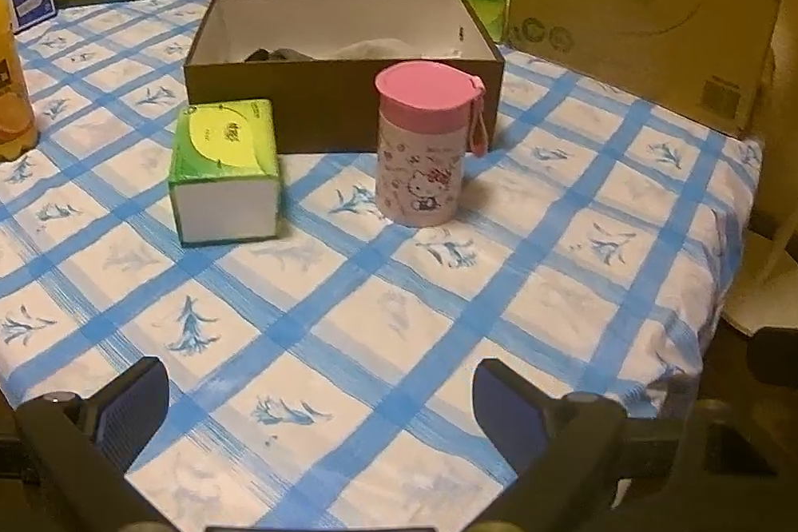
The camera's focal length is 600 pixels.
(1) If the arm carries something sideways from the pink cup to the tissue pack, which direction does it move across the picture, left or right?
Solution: Left.
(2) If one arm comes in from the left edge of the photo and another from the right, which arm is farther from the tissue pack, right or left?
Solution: Right.
